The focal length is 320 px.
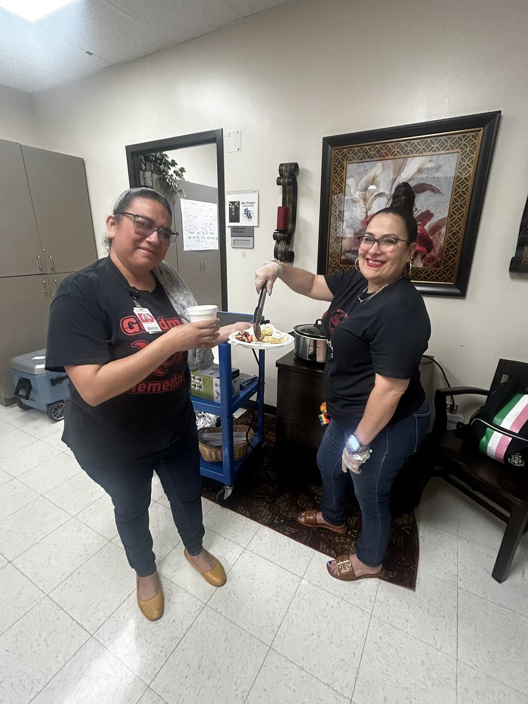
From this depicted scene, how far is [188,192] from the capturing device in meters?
3.66

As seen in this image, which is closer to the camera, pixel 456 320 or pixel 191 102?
pixel 456 320

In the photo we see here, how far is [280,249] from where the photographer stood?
215 centimetres

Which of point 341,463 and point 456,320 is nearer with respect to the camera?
point 341,463

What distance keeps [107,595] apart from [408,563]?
1354mm

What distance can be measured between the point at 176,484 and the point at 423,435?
99cm

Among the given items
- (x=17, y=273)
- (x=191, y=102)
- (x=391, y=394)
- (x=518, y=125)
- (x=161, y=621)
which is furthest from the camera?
(x=17, y=273)

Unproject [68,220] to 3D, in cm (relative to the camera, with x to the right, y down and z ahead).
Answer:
(-183, -123, 298)

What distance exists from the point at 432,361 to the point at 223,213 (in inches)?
70.7

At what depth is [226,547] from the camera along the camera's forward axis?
1.57m

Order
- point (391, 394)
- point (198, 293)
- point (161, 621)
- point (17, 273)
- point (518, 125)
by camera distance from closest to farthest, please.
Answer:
1. point (391, 394)
2. point (161, 621)
3. point (518, 125)
4. point (17, 273)
5. point (198, 293)

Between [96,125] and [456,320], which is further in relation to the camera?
[96,125]

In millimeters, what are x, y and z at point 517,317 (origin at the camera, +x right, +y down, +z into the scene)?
(1375, -189, 1719)

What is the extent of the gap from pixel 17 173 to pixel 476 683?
406 cm

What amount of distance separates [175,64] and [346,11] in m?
1.22

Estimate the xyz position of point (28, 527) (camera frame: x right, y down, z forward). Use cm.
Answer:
(-124, 93, 167)

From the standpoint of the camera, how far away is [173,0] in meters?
1.78

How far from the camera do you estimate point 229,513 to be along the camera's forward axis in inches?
69.7

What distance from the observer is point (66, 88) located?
2.85m

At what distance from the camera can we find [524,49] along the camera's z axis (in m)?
1.45

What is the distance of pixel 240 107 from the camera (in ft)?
7.00

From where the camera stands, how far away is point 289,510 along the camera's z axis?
1780 millimetres

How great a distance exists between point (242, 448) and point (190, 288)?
2428mm
